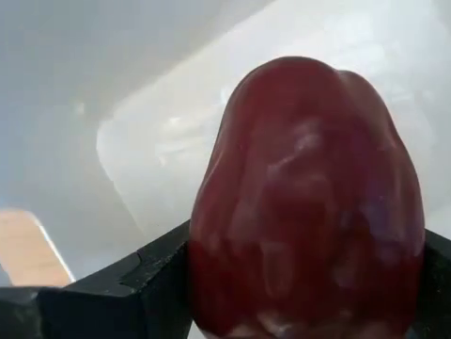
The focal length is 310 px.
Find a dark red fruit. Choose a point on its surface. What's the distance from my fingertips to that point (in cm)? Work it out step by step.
Where the fingertips would meet: pixel (294, 226), depth: about 11.0 cm
Dark red fruit: pixel (306, 197), depth: about 6.7 cm
Ahead = object depth - fingertip depth = 6.7 - 11.0 = -4.3 cm
Right of the fingertips: about -0.1 cm
Down from the fingertips: about -1.4 cm
Straight-line distance = sqrt(ahead^2 + right^2 + down^2) = sqrt((-4.3)^2 + (-0.1)^2 + (-1.4)^2) = 4.5 cm
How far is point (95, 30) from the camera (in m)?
0.158
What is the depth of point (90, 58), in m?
0.159
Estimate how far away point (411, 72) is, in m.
0.148
